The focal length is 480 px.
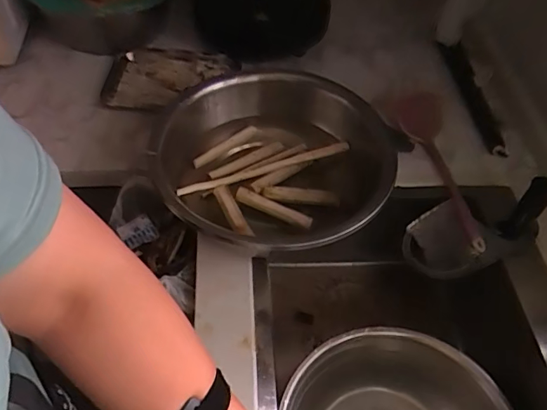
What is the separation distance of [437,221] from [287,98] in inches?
12.14

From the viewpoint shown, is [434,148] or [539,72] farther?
[539,72]

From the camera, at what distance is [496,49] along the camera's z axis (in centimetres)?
110.0

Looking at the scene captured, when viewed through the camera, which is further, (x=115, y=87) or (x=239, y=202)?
(x=115, y=87)

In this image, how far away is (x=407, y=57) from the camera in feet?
3.01

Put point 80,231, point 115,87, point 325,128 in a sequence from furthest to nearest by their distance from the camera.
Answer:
point 115,87 > point 325,128 > point 80,231

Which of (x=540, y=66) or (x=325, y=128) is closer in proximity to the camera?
(x=325, y=128)

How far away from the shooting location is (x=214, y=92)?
74.9 centimetres

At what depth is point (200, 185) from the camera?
71.8 cm

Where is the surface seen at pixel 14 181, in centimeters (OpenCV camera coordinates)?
(-13.2, -1.2, 24.1)

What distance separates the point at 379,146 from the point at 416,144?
0.265 feet

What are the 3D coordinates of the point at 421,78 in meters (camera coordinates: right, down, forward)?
(0.272, -0.234, 0.912)

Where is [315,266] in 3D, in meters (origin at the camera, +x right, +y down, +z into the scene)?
(0.076, 0.115, 0.895)

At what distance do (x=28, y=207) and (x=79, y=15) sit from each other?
77.5 cm

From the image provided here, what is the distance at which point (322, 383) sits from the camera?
2.389ft

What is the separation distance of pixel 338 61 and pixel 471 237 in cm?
45.2

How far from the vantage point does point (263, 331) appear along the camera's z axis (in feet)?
2.10

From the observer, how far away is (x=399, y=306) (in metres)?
0.83

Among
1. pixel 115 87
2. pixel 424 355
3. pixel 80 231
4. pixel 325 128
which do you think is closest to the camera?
pixel 80 231

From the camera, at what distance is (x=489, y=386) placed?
0.65m

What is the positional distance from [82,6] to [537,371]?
37.01 inches

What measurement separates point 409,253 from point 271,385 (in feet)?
1.11

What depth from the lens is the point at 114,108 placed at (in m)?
0.88
